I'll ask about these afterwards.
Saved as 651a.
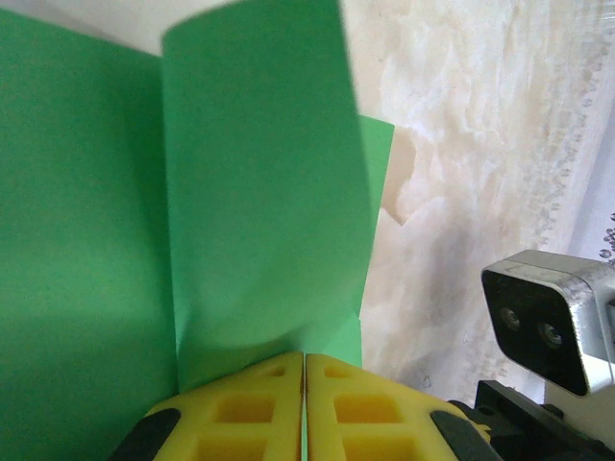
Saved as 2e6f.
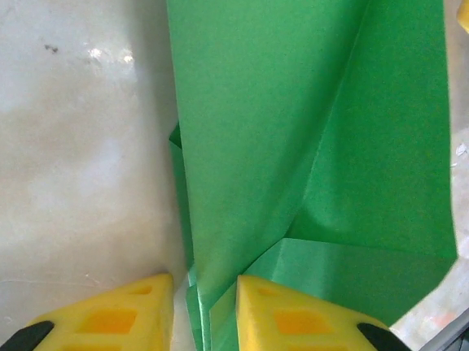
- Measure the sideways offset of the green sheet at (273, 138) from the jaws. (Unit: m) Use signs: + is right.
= 0.019
